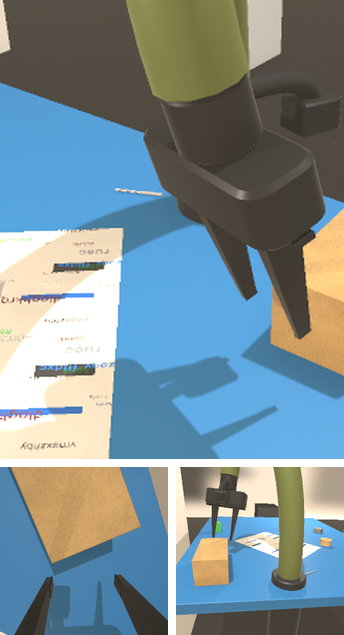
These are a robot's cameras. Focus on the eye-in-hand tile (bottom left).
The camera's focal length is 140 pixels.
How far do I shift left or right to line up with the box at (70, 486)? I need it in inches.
left: 0.5 inches
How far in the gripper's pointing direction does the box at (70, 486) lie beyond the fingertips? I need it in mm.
8 millimetres
